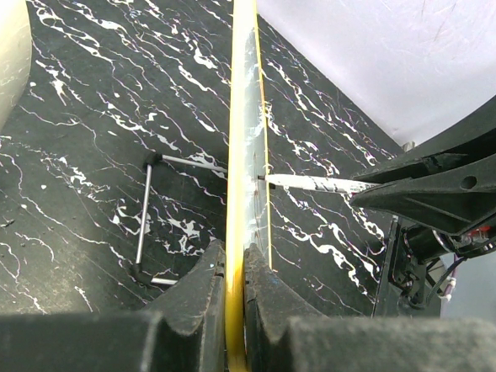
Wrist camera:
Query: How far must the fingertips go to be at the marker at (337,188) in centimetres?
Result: 14.4 cm
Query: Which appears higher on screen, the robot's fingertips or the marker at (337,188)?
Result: the marker at (337,188)
